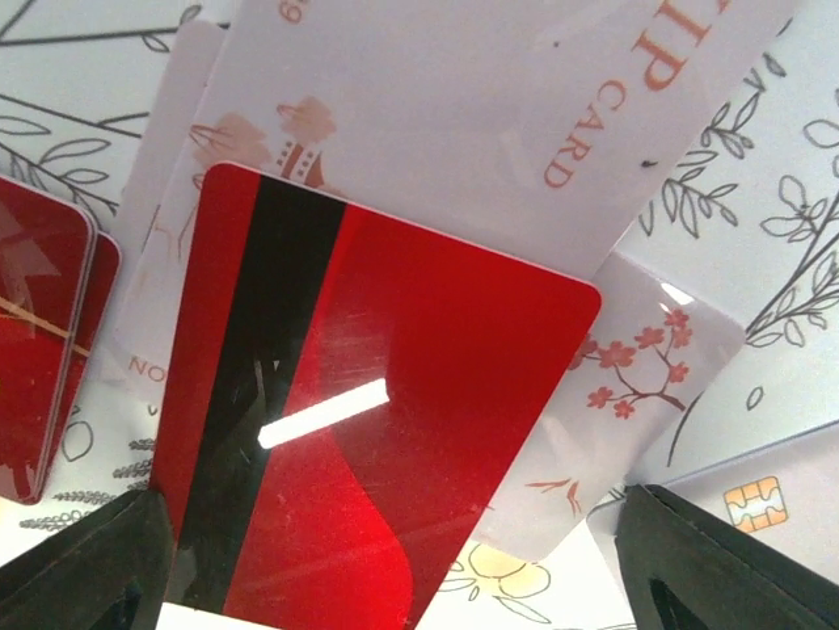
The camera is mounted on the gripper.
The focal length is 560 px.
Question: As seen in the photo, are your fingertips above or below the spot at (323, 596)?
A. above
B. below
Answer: A.

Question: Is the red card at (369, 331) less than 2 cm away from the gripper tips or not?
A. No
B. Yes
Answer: A.

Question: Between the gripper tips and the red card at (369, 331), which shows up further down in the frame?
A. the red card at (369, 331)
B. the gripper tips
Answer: B.

